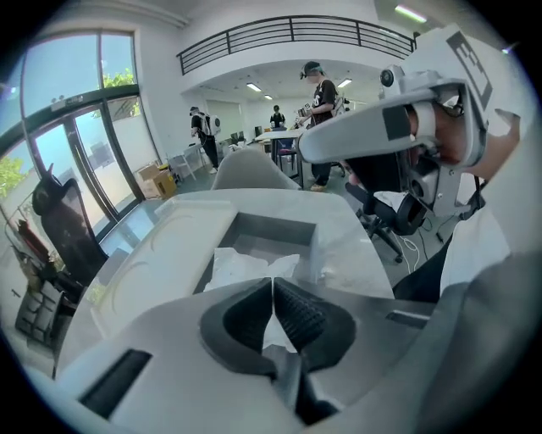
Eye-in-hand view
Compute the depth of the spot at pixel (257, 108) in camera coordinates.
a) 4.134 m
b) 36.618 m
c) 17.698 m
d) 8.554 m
a) 4.134 m
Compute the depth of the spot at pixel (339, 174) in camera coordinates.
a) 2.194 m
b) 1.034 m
a) 2.194 m
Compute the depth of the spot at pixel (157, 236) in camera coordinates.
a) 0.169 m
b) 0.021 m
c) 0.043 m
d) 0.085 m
a) 0.169 m
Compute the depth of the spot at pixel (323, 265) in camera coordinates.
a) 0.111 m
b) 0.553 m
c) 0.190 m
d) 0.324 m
c) 0.190 m
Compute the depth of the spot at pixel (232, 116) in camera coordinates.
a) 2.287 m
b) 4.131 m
b) 4.131 m
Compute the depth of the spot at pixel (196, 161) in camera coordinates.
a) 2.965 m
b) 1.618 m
a) 2.965 m
